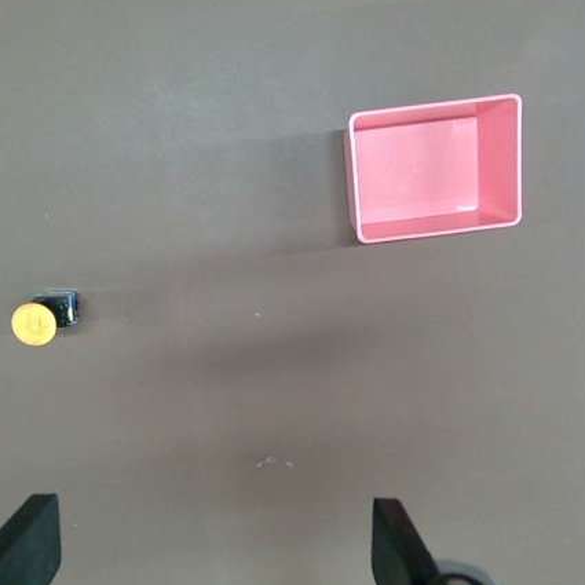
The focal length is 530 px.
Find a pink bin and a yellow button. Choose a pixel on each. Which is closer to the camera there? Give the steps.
Pink bin: pixel (435, 169), depth: about 52.0 cm
Yellow button: pixel (35, 322), depth: about 46.8 cm
Comparison: 46.8 < 52.0
Answer: yellow button
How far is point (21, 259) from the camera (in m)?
0.533
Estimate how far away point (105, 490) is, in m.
0.598
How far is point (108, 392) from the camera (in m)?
0.570
